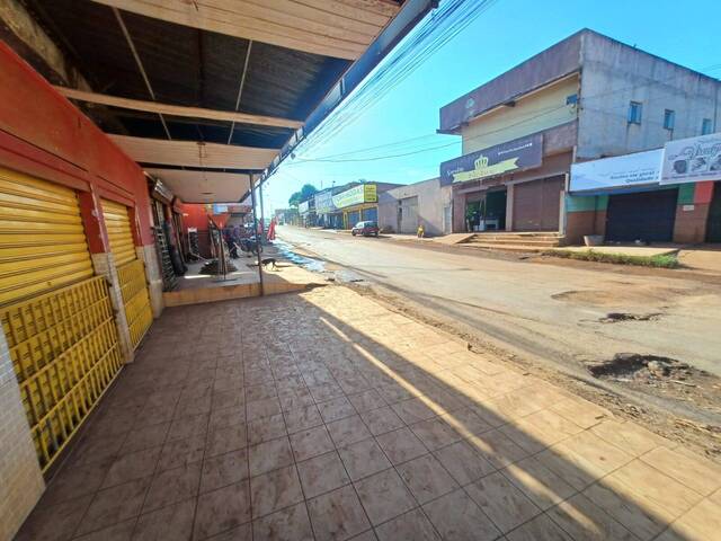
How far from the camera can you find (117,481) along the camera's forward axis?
6.83 ft

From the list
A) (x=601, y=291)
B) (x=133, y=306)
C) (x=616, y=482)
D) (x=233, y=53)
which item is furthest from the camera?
(x=601, y=291)

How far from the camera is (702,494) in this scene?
1837 millimetres

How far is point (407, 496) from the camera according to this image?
74.5 inches

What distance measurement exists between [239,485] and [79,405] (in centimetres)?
195

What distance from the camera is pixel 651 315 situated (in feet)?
17.5

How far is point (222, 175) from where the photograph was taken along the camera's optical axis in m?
7.42

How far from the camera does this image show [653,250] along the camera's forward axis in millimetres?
10695

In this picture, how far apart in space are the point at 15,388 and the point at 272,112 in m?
3.64

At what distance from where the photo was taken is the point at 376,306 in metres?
6.22

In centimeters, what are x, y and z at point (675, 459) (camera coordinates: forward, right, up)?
(211, 229, -137)

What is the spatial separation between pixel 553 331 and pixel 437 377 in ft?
8.68

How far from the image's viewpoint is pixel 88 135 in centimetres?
350

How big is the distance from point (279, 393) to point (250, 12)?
3.33 meters

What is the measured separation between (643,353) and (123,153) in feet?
28.2

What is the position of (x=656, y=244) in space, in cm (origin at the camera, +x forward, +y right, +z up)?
(1198, 1218, 109)

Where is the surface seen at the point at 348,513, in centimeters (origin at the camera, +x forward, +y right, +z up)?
(180, -7, -150)

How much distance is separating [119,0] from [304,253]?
52.6 feet

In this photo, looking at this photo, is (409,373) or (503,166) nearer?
(409,373)

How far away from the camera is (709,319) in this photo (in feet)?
16.4

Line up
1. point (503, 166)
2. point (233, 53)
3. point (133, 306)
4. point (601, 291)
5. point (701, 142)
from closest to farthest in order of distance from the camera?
point (233, 53), point (133, 306), point (601, 291), point (701, 142), point (503, 166)

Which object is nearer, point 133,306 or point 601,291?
point 133,306
